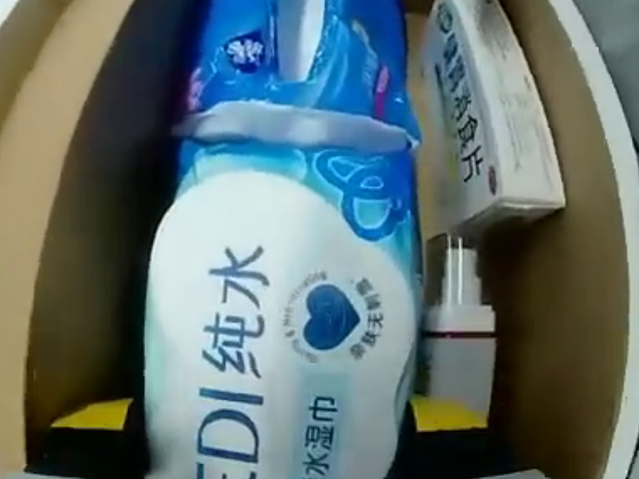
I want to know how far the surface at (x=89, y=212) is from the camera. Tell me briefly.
3.2 in.
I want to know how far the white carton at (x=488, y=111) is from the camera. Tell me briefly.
4.4 in.
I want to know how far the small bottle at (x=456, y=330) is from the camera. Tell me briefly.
4.9 in.
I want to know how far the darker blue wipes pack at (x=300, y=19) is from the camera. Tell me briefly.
4.8 in.
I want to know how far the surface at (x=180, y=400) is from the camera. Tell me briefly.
3.2 in.
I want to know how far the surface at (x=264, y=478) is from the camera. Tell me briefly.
3.1 in.
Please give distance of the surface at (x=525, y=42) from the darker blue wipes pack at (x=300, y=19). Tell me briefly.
It comes to 3.9 in.
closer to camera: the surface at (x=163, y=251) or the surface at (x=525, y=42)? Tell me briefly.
the surface at (x=163, y=251)
